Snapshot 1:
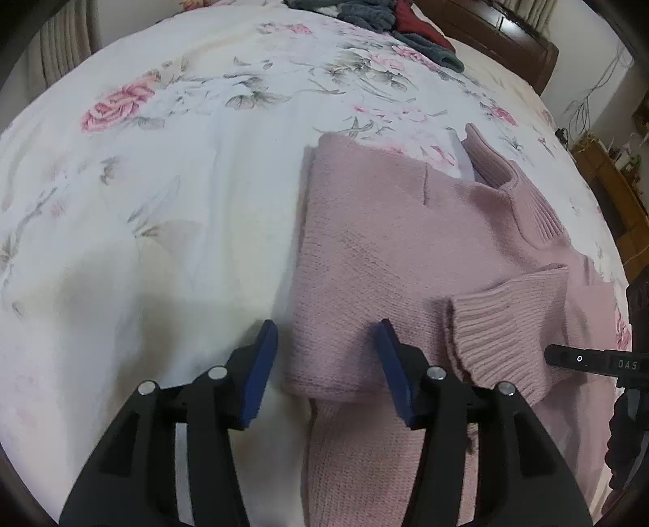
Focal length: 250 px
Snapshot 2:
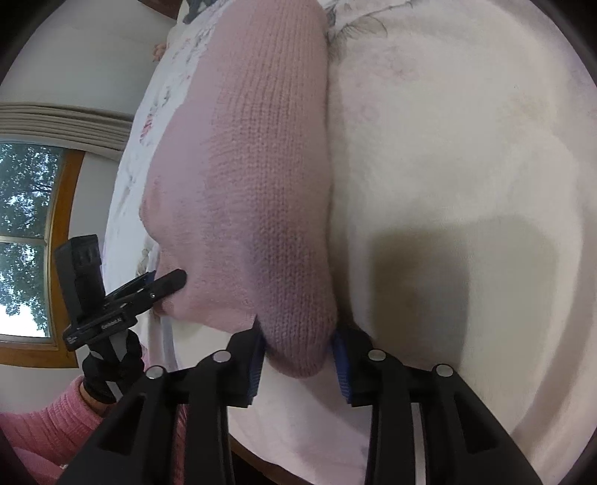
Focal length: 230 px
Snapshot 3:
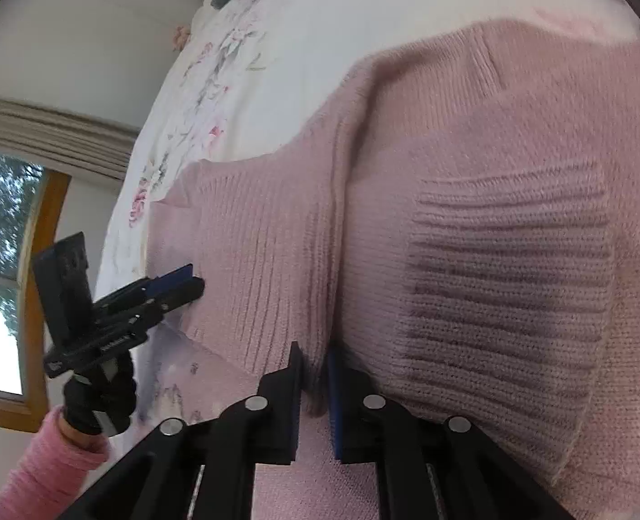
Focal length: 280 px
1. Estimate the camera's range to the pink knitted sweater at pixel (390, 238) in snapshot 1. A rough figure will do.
15 cm
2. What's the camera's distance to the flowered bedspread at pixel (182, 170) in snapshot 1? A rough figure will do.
13 cm
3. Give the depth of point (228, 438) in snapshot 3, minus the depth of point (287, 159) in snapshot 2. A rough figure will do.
-3 cm
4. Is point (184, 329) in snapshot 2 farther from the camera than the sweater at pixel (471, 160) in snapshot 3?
Yes
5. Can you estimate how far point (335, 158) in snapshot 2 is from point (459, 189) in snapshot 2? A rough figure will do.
7 cm
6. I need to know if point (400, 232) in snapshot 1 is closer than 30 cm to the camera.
Yes
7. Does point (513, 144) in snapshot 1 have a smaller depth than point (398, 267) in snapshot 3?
No
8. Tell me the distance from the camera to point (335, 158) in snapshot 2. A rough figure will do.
13 cm
